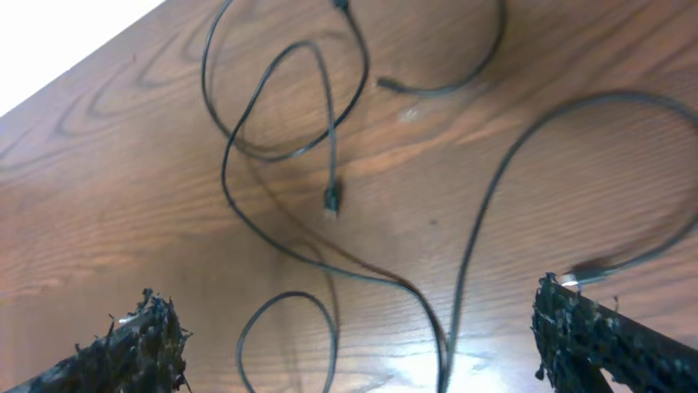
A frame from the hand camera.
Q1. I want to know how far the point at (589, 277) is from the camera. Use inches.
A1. 10.4 in.

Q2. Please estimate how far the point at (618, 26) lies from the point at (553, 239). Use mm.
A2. 175 mm.

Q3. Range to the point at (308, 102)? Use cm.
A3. 38.5 cm.

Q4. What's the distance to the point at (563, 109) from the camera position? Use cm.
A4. 28.4 cm.

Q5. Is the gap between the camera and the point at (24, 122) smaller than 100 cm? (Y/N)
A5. Y.

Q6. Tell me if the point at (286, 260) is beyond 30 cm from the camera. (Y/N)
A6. Y.

